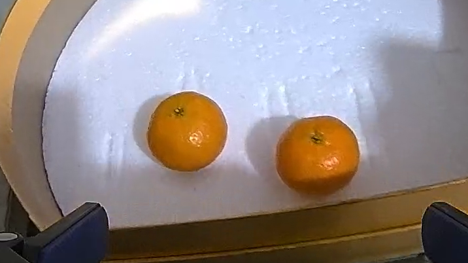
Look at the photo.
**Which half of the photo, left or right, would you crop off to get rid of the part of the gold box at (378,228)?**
Right.

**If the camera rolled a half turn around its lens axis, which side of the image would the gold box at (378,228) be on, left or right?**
Left.

